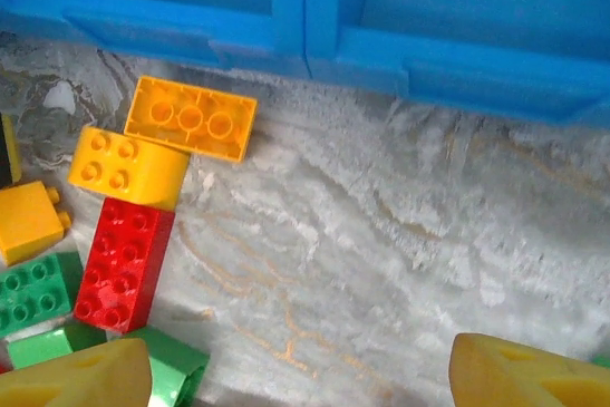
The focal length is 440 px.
Can you tell me which way the gripper should slide sideways to avoid the orange oblong brick seen at (x=190, y=119)?
right
As pictured, are the gripper fingers to the left or the right of the red brick seen at (x=125, y=263)?
right
Gripper should close in on the orange oblong brick seen at (x=190, y=119). Down or up in the image?
up
